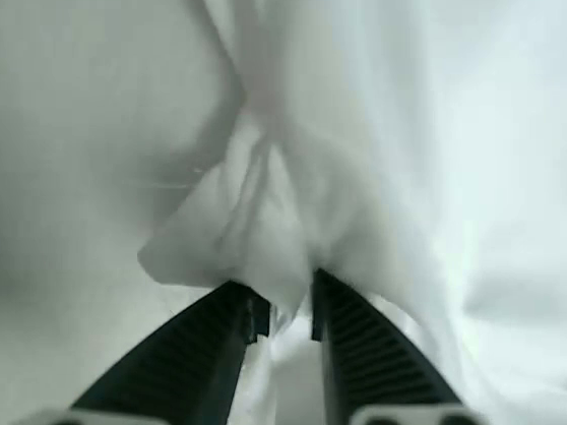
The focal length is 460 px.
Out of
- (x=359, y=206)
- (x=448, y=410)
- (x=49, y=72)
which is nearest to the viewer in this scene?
(x=448, y=410)

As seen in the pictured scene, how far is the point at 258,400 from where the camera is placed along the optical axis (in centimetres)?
13.7

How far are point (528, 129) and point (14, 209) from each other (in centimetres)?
12.7

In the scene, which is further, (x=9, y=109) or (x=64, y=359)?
(x=64, y=359)

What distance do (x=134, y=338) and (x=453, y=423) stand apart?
8.3 cm

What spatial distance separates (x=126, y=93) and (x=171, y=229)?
0.033 meters

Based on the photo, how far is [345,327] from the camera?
104 mm

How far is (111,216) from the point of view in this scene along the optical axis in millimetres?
110

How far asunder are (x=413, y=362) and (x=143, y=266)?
0.068 meters

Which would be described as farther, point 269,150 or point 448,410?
point 269,150

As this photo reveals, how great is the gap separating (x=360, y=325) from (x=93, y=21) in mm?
87

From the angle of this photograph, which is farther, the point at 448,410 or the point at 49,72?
the point at 49,72

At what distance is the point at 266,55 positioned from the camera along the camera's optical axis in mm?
103

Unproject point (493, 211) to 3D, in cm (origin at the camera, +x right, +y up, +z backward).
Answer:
(5.7, 0.0, -12.4)

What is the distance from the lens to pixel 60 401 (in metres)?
0.127

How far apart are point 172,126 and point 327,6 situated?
4.3 cm

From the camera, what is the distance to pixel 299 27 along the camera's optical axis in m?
0.100

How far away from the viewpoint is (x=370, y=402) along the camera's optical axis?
0.083m

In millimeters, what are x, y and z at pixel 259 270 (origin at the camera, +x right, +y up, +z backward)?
(-6, -16, -123)

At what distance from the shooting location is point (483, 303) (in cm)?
13.4

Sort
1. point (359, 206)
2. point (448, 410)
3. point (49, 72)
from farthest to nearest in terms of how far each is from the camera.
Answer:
1. point (359, 206)
2. point (49, 72)
3. point (448, 410)

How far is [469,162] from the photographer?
0.118m

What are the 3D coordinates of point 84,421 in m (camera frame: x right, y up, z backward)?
(-0.032, -0.034, -0.075)
